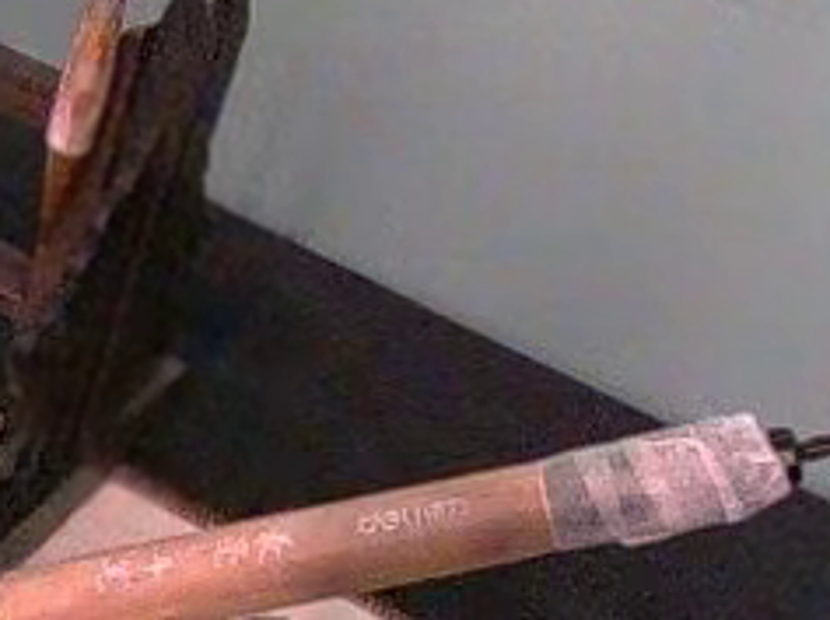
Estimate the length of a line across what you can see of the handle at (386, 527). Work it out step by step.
Real size ≈ 1.3 cm
Opposite edges: (379, 495), (399, 584)
Size in pixels = √((399 - 379)² + (584 - 495)²) = 91 px
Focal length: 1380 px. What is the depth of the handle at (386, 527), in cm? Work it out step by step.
Depth = focal length × real size / size in pixels = 1380 × 1.3 / 91 = 19.7 cm
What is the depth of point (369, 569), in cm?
19.3
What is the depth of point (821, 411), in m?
0.461
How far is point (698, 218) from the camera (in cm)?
45.1
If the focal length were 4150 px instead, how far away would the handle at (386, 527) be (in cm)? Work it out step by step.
Depth = focal length × real size / size in pixels = 4150 × 1.3 / 91 = 59.3 cm
